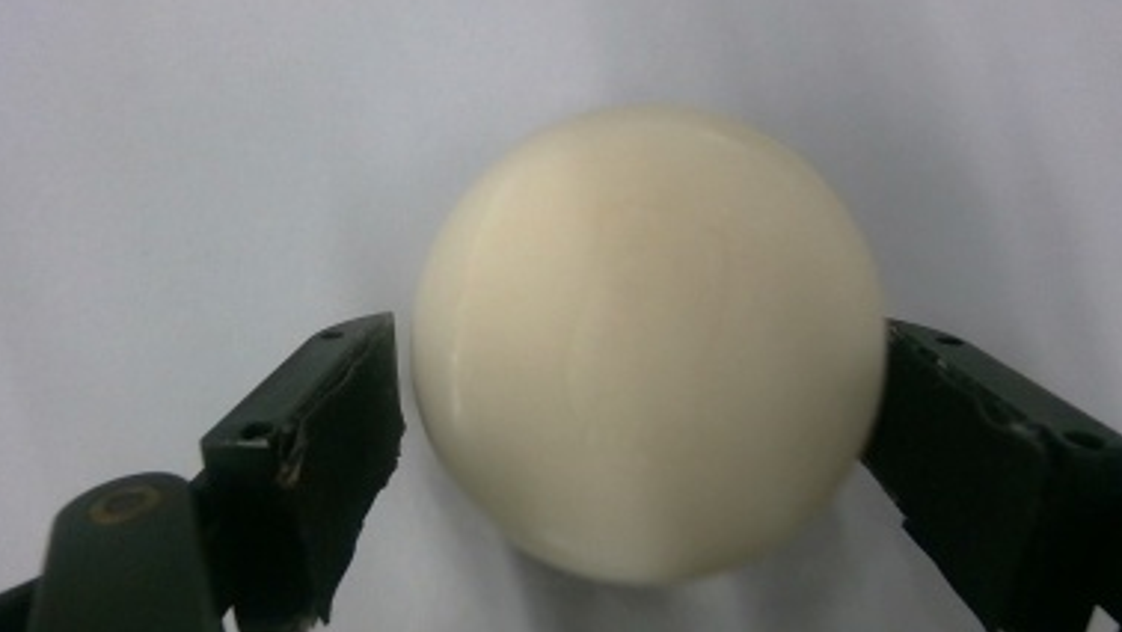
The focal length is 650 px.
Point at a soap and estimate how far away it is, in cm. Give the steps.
Pixel: (648, 339)
Edges: (647, 108), (647, 583)
Span in pixels = 583 - 108 = 475 px
Real span ≈ 6.3 cm
Depth = focal length · real span / span in pixels = 650 · 6.3 / 475 = 8.6 cm
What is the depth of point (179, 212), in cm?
11.9
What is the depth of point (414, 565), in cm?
11.9
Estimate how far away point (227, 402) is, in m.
0.119
